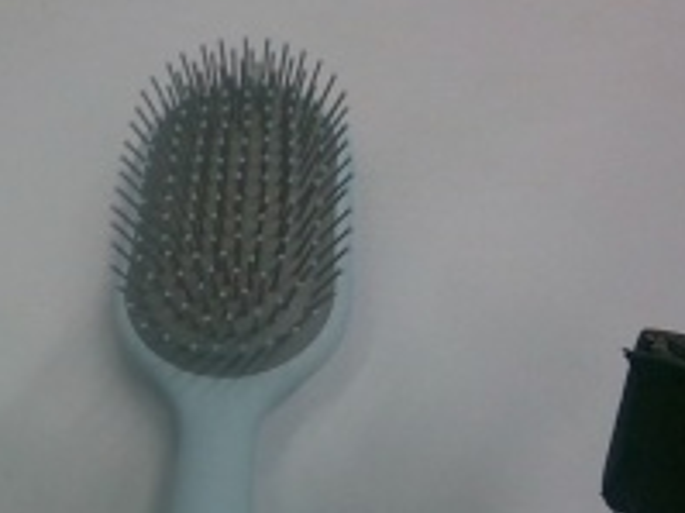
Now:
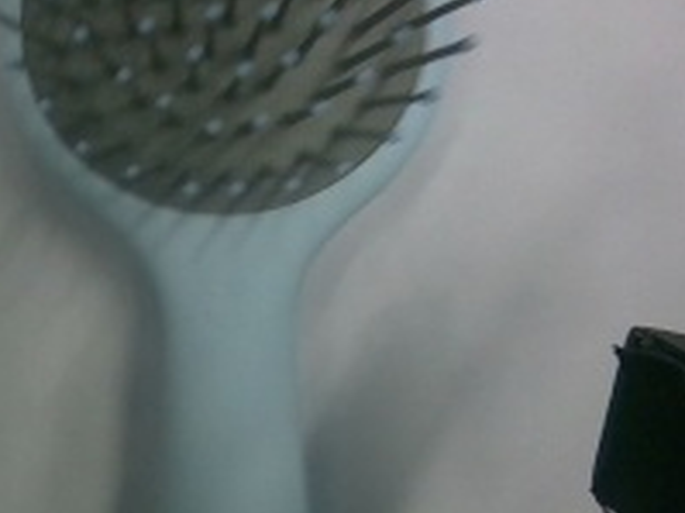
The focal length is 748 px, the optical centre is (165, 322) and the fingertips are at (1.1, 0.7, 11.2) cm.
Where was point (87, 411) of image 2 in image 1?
out of view
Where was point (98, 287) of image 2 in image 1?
[146, 431]
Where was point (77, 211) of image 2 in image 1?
[140, 382]
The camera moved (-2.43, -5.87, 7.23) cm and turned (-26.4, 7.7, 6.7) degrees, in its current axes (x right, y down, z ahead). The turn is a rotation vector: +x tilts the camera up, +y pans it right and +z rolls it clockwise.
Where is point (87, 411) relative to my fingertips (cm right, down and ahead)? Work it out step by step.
Same point in image 1: out of view, so can't triangulate
Depth ~ 13.3 cm
Right of the camera = (x - centre x) * depth / focal length = (87 - 165) * 13.3 / 748 = -1.4 cm
Down from the camera = (y - centre y) * depth / focal length = (411 - 322) * 13.3 / 748 = 1.6 cm
From the fingertips = (right, down, depth) - fingertips = (-1.4, 1.6, 13.3) - (1.1, 0.7, 11.2) = (-2.5, 0.9, 2.1) cm
Between the fingers? no
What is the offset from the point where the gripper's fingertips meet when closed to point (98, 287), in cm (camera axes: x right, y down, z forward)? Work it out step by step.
Same point in image 1: (146, 431)
Lens distortion: small
Without the rotation = (146, 431) rotated by (26.4, -7.7, -6.7) degrees = (32, 85)
Parallax in y = 85 - 287 = -202 px
Pixels from centre = 85 - 322 = -237 px
Depth = (focal length * move down - pixels from centre * move ahead) / parallax = (748 * (-5.87) - (-237) * 7.23) / (-202) = (-4390.76 - (-1713.51)) / (-202) = -2677.25 / (-202) = 13.3 cm
Right of the camera = (x - centre x) * depth / focal length = (98 - 165) * 13.3 / 748 = -1.2 cm
Down from the camera = (y - centre y) * depth / focal length = (287 - 322) * 13.3 / 748 = -0.6 cm
From the fingertips = (right, down, depth) - fingertips = (-1.2, -0.6, 13.3) - (1.1, 0.7, 11.2) = (-2.3, -1.3, 2.1) cm
Between the fingers? no
